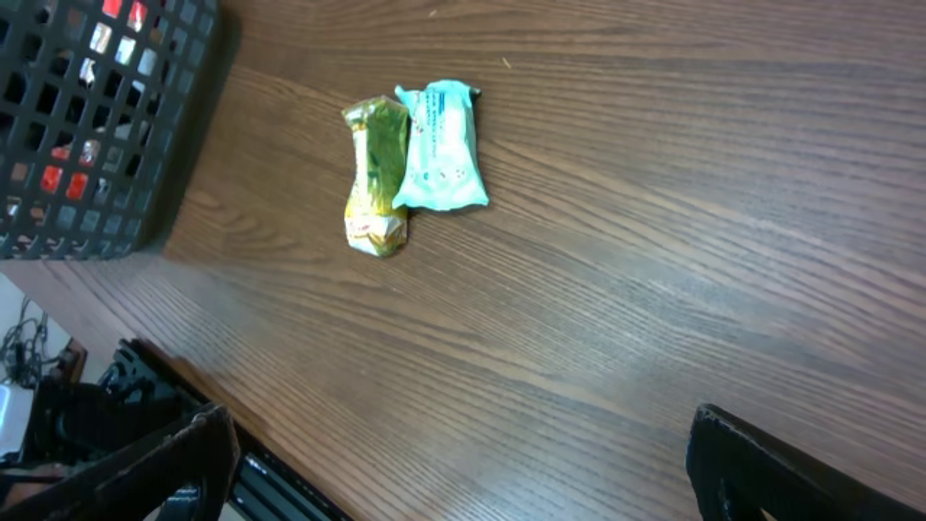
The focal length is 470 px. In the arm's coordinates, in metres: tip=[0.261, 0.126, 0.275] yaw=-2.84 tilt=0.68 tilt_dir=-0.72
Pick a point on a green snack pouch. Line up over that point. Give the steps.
Green snack pouch: at (442, 185)
Spot straight below the gripper: (607, 354)
Gap right in the picture ≈ -0.127 m
Gap up in the picture ≈ 0.139 m
Picture right, in the arm's axes = (cos(yaw), sin(yaw)) = (cos(-2.84), sin(-2.84)) = (-0.955, -0.297)
Picture up, in the arm's axes = (-sin(yaw), cos(yaw)) = (0.297, -0.955)
Move = gap right × picture right + gap up × picture up = -0.127 × (-0.955, -0.297) + 0.139 × (0.297, -0.955) = (0.163, -0.095) m
New position = tip + move = (0.261, 0.126) + (0.163, -0.095) = (0.424, 0.031) m
Length of the move = √(0.163² + (-0.095)²) = 0.189 m
Lined up already (within 0.02 m)? 0.189 ≥ 0.02, so no
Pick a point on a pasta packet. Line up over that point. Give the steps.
Pasta packet: at (378, 116)
Spot straight below the gripper: (607, 354)
Gap right in the picture ≈ -0.178 m
Gap up in the picture ≈ 0.200 m
Picture right, in the arm's axes = (cos(yaw), sin(yaw)) = (cos(-2.84), sin(-2.84)) = (-0.955, -0.297)
Picture up, in the arm's axes = (-sin(yaw), cos(yaw)) = (0.297, -0.955)
Move = gap right × picture right + gap up × picture up = -0.178 × (-0.955, -0.297) + 0.200 × (0.297, -0.955) = (0.229, -0.138) m
New position = tip + move = (0.261, 0.126) + (0.229, -0.138) = (0.490, -0.012) m
Length of the move = √(0.229² + (-0.138)²) = 0.267 m
Lined up already (within 0.02 m)? 0.267 ≥ 0.02, so no
